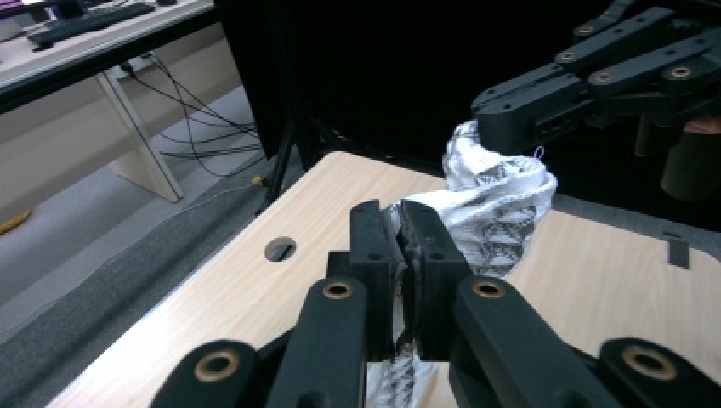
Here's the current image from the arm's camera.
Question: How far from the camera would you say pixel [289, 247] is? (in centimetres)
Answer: About 55.6 centimetres from the camera.

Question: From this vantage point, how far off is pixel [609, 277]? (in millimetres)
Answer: Estimated at 443 millimetres.

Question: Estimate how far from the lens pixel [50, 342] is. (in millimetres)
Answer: Approximately 1220 millimetres.

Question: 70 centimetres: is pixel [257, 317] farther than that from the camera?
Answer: no

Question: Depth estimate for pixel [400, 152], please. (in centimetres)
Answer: Roughly 149.8 centimetres from the viewpoint.

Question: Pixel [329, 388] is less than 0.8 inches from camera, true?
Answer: no

